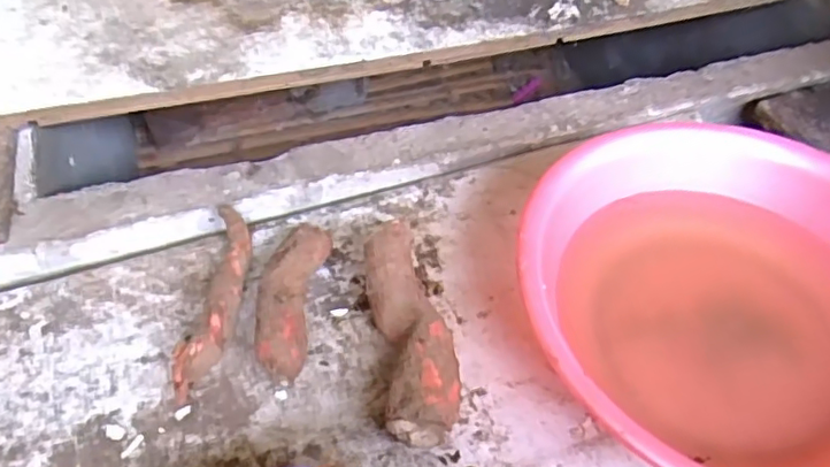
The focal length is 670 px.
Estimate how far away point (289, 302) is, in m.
0.64
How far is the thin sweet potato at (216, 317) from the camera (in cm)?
66.6
